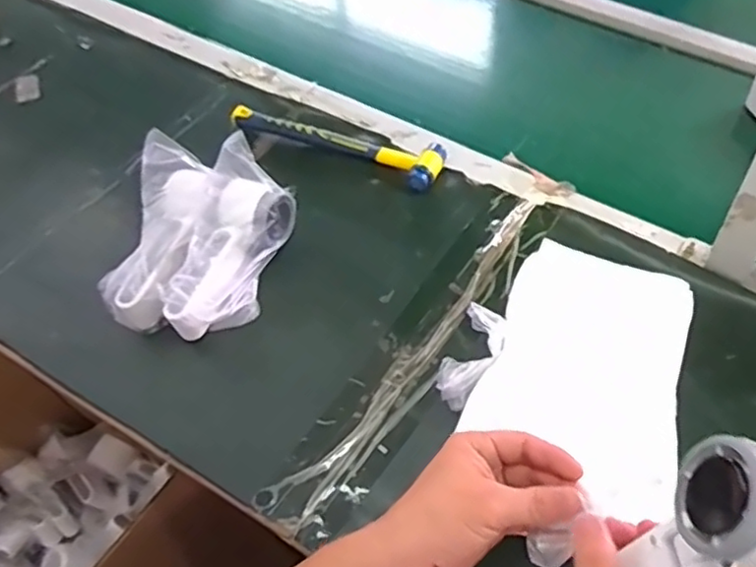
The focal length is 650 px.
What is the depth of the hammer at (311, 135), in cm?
71.0
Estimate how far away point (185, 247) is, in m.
0.566
